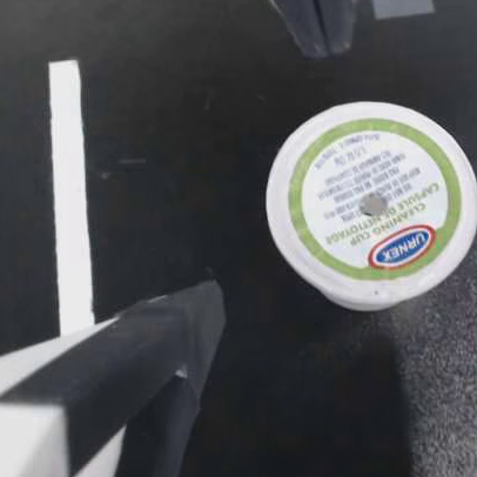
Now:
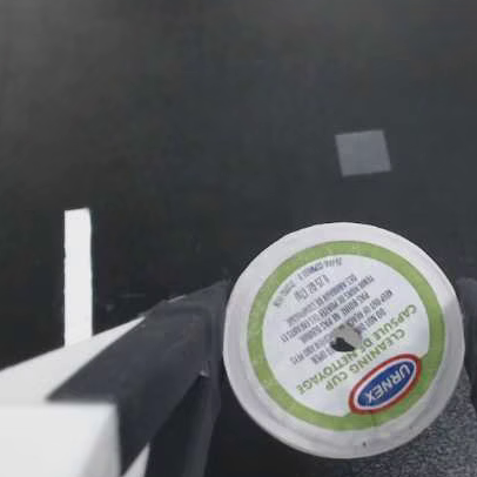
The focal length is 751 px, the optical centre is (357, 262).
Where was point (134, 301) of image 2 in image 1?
[134, 167]
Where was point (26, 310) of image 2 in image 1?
[8, 180]
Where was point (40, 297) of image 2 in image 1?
[24, 165]
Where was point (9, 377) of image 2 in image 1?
on the gripper
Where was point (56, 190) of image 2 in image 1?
[37, 38]
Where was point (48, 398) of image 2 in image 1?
on the gripper
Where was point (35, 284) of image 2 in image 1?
[18, 150]
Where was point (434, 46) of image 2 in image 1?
out of view
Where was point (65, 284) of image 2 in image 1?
[52, 149]
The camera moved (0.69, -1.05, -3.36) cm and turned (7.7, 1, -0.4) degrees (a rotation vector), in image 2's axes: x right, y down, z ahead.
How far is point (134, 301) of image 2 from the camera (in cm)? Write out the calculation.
Match in image 1: (134, 167)
Lens distortion: small
Without the rotation = (134, 167) rotated by (-7.7, -1, 0.4) degrees = (122, 267)
Parallax in y = 267 − 301 = -34 px
Pixels from centre = 267 − 262 = 5 px
Depth = (focal length × move down − pixels from centre × move ahead) ÷ parallax = (751 × (-1.05) − 5 × (-3.36)) ÷ (-34) = (-788.55 − (-16.8)) ÷ (-34) = -771.75 ÷ (-34) = 22.7 cm
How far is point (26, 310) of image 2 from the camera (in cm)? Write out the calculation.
Match in image 1: (8, 180)
Lens distortion: small
Without the rotation = (8, 180) rotated by (-7.7, -1, 0.4) degrees = (-6, 279)
Parallax in x = -6 − 26 = -32 px
Pixels from centre = -6 − 357 = -363 px
Depth = (focal length × move right − pixels from centre × move ahead) ÷ parallax = (751 × 0.69 − (-363) × (-3.36)) ÷ (-32) = (518.19 − 1219.68) ÷ (-32) = -701.49 ÷ (-32) = 21.9 cm
